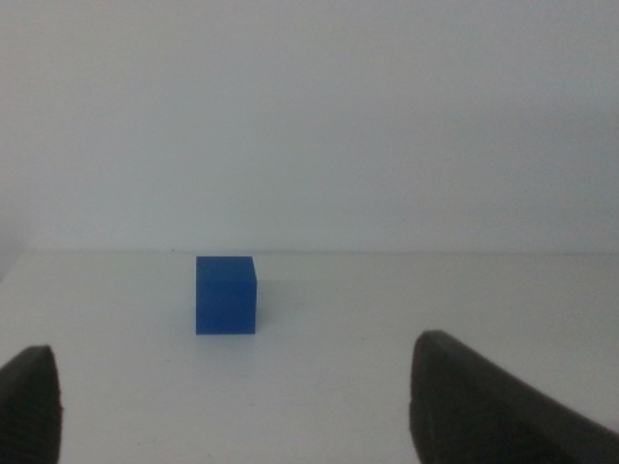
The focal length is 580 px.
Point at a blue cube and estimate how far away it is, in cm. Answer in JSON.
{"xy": [225, 295], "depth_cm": 47.7}
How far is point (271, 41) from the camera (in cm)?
56.5
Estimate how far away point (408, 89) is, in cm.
58.2
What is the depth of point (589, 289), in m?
0.571
